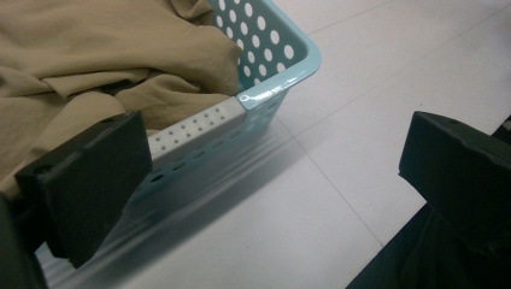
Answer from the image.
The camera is 7.3 in above the work surface.
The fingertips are 3.7 in off the work surface.
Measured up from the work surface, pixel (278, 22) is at 3.1 in.
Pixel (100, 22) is 2.4 in above the work surface.
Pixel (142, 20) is 2.0 in above the work surface.
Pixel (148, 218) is 0.0 in above the work surface.
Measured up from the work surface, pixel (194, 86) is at 2.0 in.
